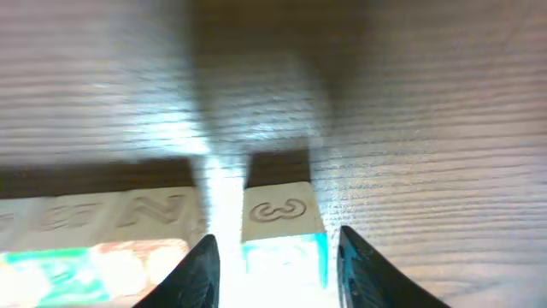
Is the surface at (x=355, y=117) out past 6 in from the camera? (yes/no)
no
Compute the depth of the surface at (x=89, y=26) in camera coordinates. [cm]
8.5 cm
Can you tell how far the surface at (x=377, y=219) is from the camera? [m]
0.132 m
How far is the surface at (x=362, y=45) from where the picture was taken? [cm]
9.3 cm
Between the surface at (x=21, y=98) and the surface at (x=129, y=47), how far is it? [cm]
4.3 cm
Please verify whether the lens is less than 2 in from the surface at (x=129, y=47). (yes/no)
no
